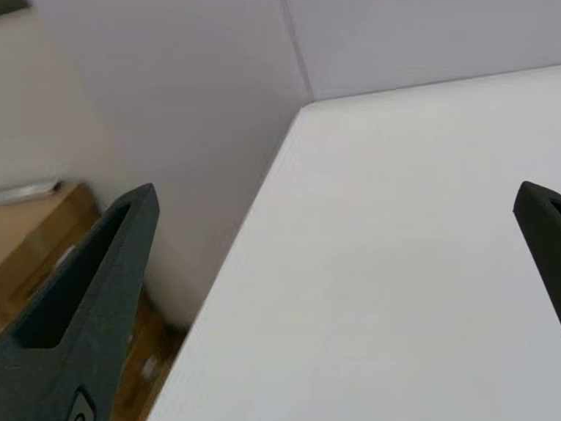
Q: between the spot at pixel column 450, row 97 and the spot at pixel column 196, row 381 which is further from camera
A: spot at pixel column 450, row 97
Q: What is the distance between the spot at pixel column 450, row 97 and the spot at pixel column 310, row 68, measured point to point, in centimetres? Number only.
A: 22.1
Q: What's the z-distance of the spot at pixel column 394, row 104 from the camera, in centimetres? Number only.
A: 68.4
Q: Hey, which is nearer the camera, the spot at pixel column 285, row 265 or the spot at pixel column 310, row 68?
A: spot at pixel column 285, row 265
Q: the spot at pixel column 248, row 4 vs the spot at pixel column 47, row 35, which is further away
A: spot at pixel column 47, row 35
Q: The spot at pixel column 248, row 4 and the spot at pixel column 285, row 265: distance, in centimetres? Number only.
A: 43.1
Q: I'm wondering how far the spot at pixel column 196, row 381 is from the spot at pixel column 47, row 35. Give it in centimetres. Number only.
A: 77.3
